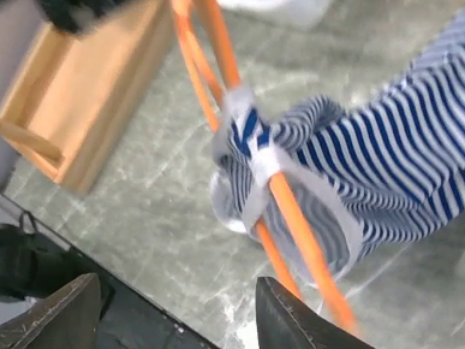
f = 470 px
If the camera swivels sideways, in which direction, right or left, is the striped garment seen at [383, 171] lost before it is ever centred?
left

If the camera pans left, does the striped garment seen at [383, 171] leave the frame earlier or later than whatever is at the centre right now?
earlier

